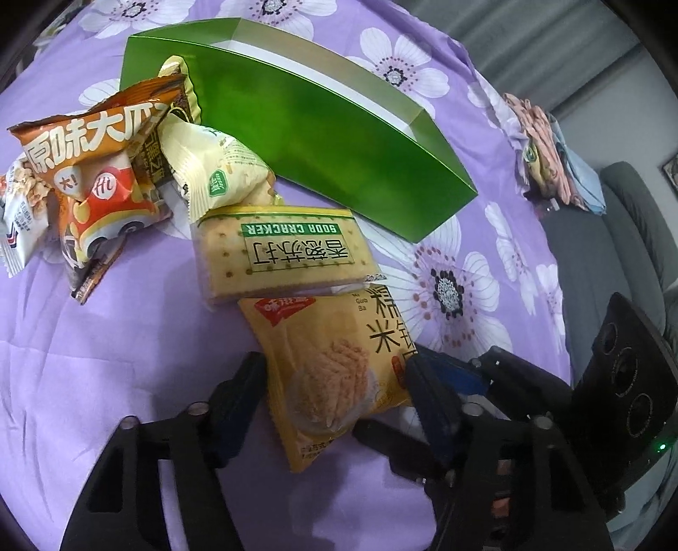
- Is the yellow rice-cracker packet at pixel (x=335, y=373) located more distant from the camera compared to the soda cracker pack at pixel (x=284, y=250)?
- no
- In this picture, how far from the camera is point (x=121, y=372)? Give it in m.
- 0.079 m from the camera.
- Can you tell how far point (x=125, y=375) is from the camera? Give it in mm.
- It's roughly 80 mm from the lens.
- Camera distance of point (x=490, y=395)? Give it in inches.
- That's 5.0 in.
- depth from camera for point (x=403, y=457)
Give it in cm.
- It's roughly 8.6 cm from the lens.
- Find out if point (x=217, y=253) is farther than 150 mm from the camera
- no
